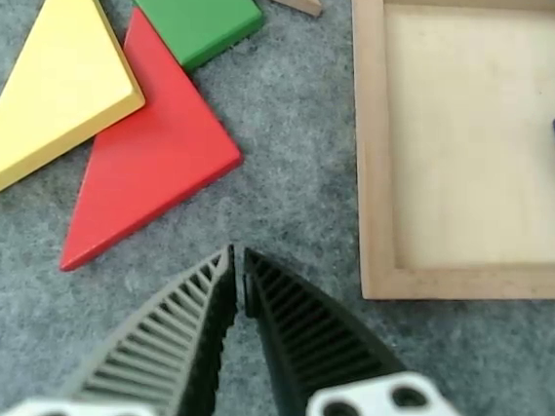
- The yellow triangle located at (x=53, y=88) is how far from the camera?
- 141 mm
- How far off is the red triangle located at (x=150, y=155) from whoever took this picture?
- 146 mm
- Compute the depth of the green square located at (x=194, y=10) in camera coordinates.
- 156 mm
